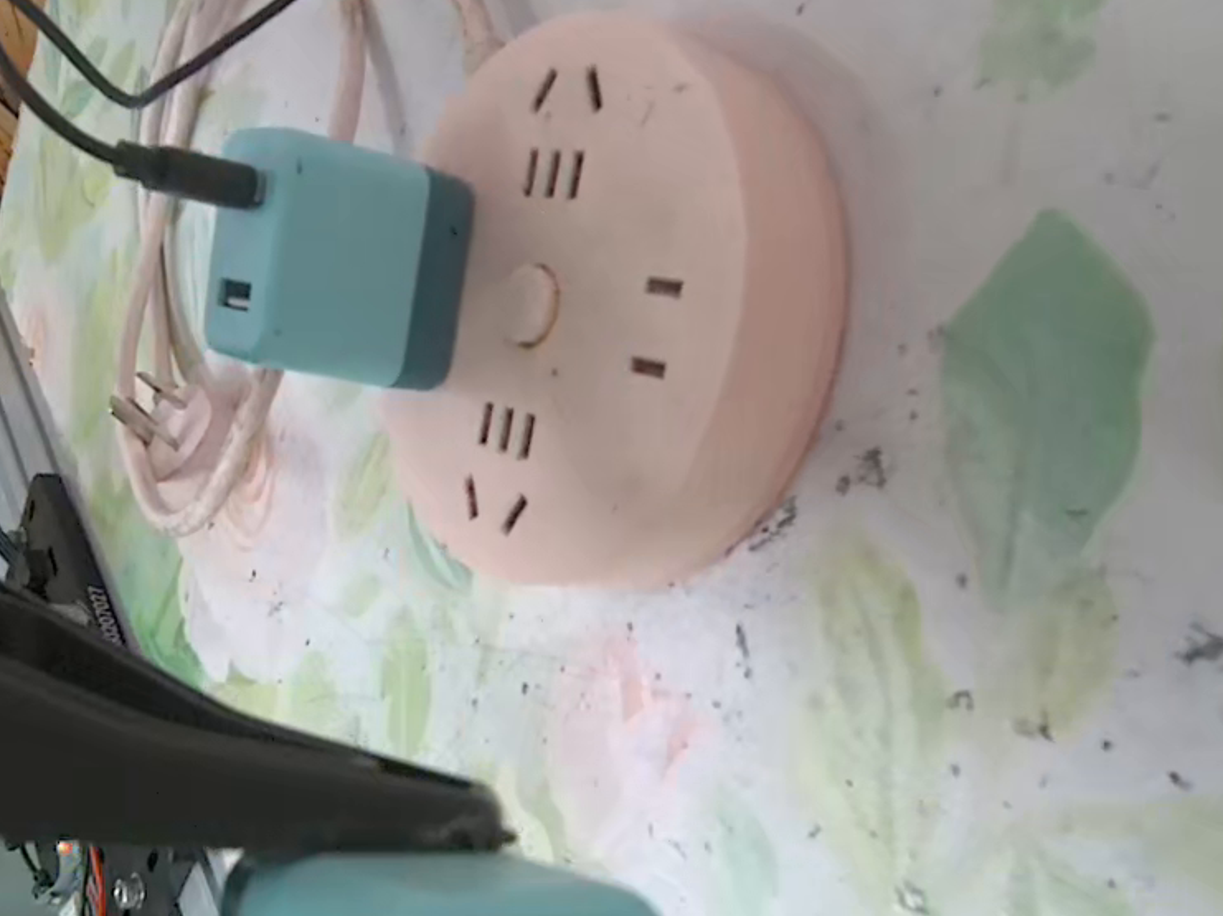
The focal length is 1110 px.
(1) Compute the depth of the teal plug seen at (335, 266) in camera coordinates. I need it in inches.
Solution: approx. 8.2 inches
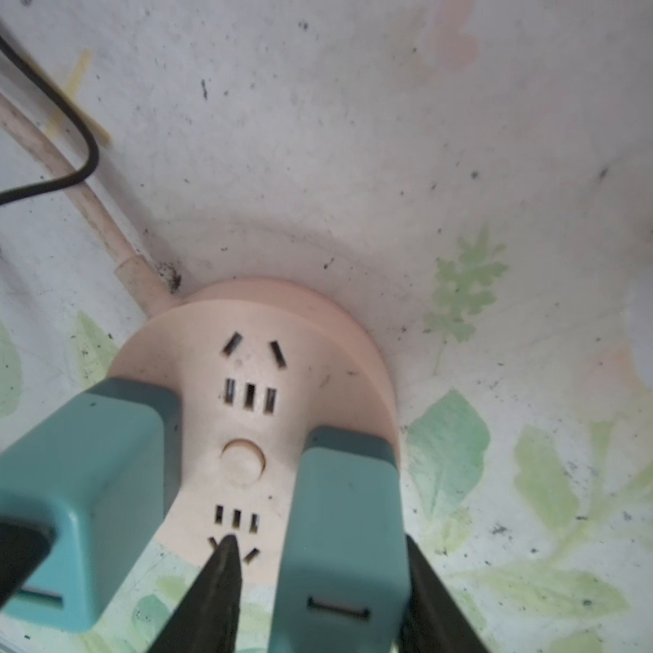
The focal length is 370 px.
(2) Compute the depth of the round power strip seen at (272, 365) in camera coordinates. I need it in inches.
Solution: approx. 4.2 inches
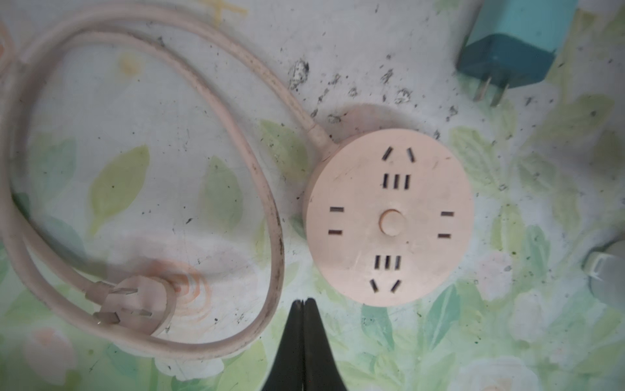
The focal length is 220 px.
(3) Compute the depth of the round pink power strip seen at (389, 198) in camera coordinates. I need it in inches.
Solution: approx. 4.9 inches
